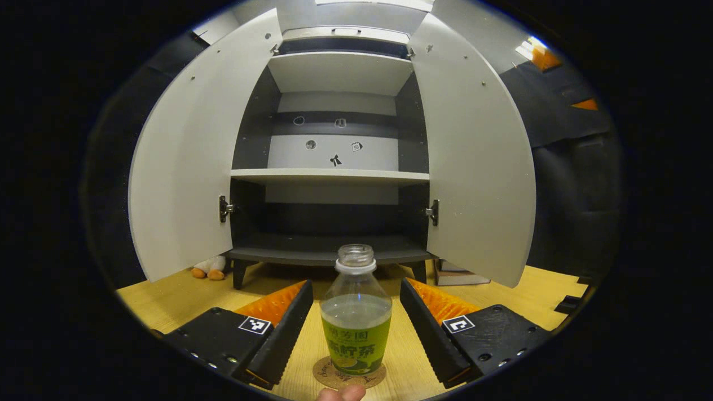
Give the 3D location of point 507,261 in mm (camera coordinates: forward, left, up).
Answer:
(165, -202, -91)

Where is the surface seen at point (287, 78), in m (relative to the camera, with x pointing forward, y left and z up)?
(0.475, 0.248, 0.495)

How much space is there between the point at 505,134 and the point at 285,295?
0.32 metres

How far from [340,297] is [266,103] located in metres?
0.63

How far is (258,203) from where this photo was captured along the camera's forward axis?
0.50 metres

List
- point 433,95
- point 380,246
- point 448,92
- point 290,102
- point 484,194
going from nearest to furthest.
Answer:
point 484,194
point 448,92
point 433,95
point 380,246
point 290,102

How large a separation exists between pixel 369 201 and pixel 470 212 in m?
0.40

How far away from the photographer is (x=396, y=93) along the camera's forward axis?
0.60 meters

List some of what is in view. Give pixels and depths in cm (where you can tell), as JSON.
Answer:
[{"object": "bottle", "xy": [356, 316]}, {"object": "plush toy", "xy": [208, 267]}, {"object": "round cork coaster", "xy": [344, 380]}, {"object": "wooden table", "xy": [166, 299]}, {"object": "cabinet", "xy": [335, 177], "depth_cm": 39.3}]

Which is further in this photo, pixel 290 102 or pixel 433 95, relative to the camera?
pixel 290 102

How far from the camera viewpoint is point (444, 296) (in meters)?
0.10

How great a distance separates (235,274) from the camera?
333mm

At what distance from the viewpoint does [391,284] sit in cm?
44.9

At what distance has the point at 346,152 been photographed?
0.62 metres

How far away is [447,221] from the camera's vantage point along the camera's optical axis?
0.32m

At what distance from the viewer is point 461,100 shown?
243 mm

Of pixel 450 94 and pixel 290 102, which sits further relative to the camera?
pixel 290 102

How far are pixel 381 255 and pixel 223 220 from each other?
0.35 m
